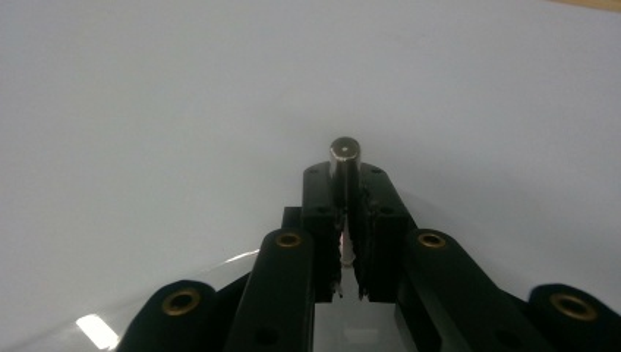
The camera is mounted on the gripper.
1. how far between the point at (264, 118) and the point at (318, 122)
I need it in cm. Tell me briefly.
I get 2.8cm.
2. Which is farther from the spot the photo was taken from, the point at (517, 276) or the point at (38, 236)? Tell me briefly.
That would be the point at (38, 236).
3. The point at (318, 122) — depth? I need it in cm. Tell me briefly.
The point at (318, 122) sits about 15.7cm away.
